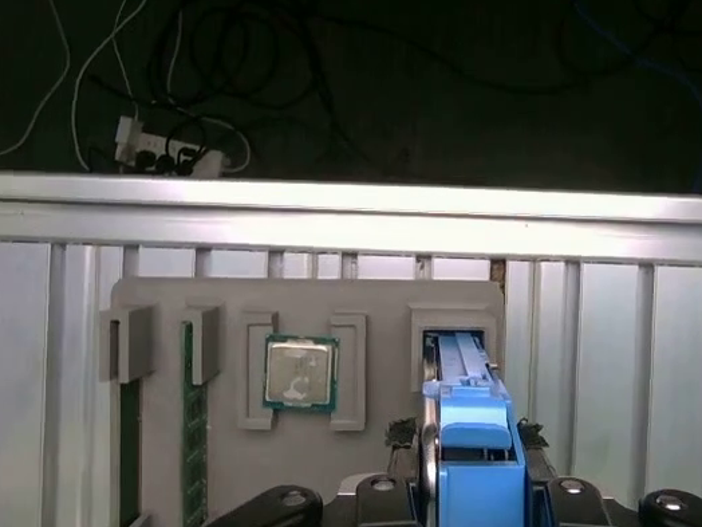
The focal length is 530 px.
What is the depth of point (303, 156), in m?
1.106
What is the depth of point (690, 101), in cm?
109.7
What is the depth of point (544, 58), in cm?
109.5
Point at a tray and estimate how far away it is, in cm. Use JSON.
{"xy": [381, 309], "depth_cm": 27.4}
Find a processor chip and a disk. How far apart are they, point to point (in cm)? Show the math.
Processor chip: at (302, 376), depth: about 26.4 cm
Disk: at (473, 444), depth: about 13.9 cm
Gap across the image: about 7.4 cm
Depth gap = 26.4 - 13.9 = 12.5 cm
Total distance = sqrt(gap across the image^2 + depth gap^2) = sqrt(7.4^2 + 12.5^2) = 14.5 cm
